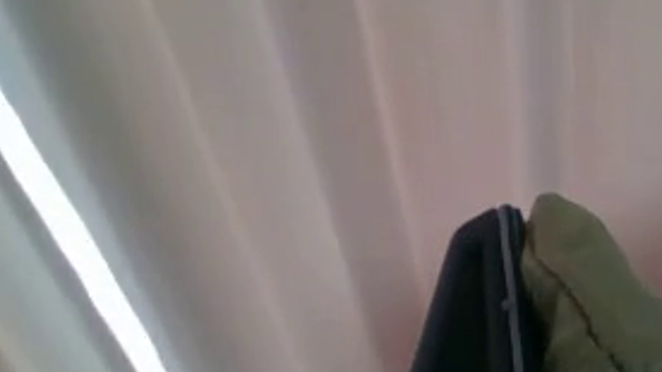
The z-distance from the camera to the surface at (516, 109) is 69.2 cm.
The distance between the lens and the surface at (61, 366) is 77.9 cm.
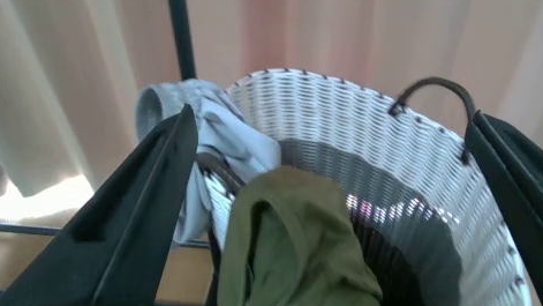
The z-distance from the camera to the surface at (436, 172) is 51.5 cm.
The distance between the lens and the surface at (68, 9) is 66.0 cm.
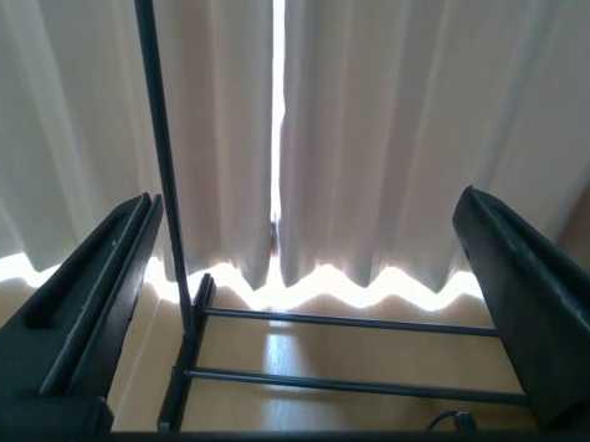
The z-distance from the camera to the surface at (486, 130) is 75.6 cm.
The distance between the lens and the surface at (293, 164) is 81.5 cm.
